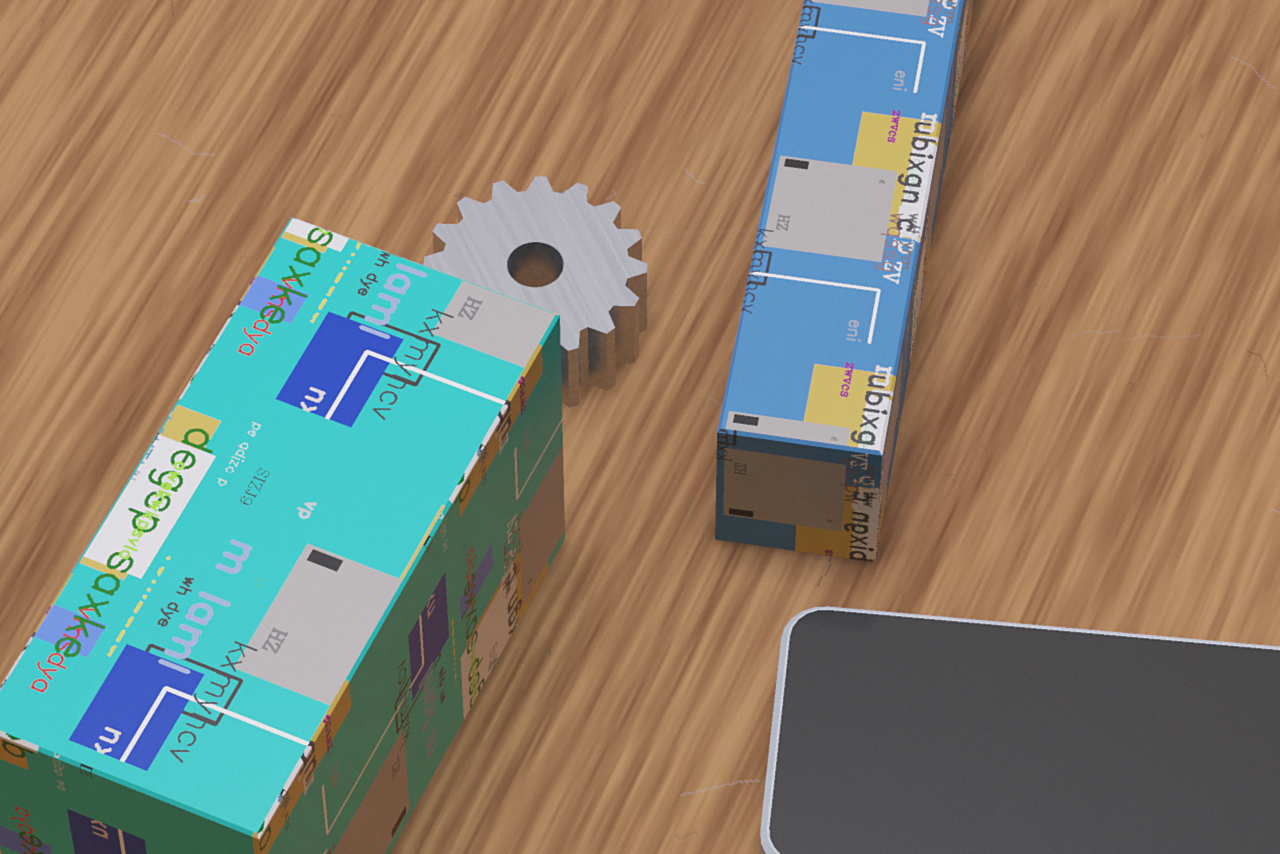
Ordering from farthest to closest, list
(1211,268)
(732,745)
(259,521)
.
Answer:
(1211,268)
(732,745)
(259,521)

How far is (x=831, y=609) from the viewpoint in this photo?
1231 mm

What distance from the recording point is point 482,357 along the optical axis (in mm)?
1170

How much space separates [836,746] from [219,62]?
26.2 centimetres

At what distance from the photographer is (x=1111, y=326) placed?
1289 mm

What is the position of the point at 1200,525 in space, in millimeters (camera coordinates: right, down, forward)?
(135, 24, 1254)

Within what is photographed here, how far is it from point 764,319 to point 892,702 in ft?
0.316

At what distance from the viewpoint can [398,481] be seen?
1.150m

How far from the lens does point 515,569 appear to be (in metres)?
1.218

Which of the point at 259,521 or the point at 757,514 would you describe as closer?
the point at 259,521

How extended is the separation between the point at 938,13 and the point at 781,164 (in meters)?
0.062

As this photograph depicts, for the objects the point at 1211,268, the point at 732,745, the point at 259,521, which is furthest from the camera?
the point at 1211,268

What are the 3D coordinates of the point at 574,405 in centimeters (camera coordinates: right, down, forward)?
(-1.6, -0.5, 127.4)

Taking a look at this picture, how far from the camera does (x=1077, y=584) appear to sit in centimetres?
124.4

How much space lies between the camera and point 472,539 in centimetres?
117.4

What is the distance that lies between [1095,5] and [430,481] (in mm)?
285

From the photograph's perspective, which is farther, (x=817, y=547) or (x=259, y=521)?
(x=817, y=547)

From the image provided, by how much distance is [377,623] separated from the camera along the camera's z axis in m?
1.128

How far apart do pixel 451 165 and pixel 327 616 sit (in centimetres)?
21.8

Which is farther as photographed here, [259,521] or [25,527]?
[25,527]

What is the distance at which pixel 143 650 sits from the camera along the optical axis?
1.125 m

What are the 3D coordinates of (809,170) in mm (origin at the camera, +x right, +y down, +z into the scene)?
(41, -62, 1258)
